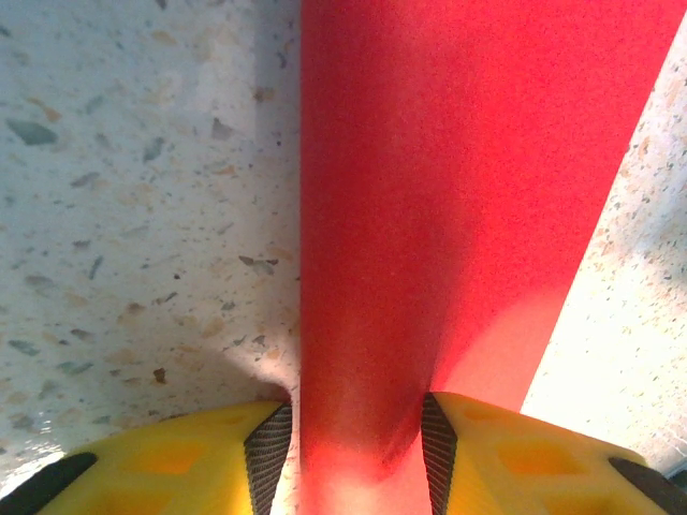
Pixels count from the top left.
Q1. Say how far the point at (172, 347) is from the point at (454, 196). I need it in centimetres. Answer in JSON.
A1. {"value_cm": 5.6}

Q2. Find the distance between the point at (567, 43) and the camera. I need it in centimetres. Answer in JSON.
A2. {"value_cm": 7.7}

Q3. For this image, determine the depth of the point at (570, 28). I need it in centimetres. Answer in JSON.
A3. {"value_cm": 7.6}

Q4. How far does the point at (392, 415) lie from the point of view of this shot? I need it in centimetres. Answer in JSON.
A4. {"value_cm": 9.7}

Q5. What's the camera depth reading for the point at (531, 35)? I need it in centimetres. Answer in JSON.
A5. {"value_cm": 7.2}

